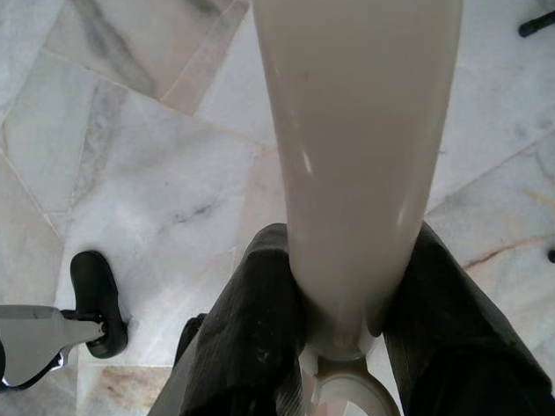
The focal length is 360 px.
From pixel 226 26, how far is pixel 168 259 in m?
0.432

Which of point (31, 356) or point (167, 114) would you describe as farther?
point (167, 114)

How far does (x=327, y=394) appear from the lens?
0.247 ft

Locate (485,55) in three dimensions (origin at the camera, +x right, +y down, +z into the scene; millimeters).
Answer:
(371, -271, 630)

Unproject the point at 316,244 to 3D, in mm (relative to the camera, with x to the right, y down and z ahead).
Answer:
(7, 6, 60)

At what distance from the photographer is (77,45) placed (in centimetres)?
64.2

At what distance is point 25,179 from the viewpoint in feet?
2.143

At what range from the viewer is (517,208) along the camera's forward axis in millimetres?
649

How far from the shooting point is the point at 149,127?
0.644 m

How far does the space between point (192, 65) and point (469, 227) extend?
1.915ft

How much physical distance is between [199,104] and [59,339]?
0.427 meters

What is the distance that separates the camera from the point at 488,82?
2.078ft

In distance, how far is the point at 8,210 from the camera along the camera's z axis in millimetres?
657

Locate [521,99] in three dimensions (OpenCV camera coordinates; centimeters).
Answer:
(43.7, -19.4, 63.6)

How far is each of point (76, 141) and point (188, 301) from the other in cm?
35.9

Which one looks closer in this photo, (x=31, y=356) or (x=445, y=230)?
(x=31, y=356)

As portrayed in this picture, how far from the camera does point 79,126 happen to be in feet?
2.123

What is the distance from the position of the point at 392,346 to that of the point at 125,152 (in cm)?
66.5

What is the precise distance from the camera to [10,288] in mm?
664

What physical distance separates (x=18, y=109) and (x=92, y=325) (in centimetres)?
41.9

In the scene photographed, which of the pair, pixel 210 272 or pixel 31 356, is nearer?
pixel 31 356
